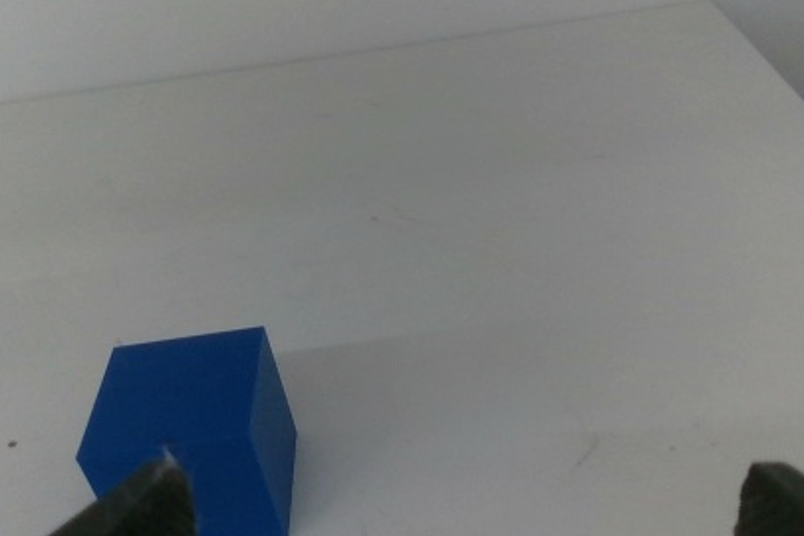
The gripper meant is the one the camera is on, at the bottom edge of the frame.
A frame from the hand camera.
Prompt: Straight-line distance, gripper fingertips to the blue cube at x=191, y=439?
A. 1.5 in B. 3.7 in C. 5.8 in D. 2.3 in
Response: C

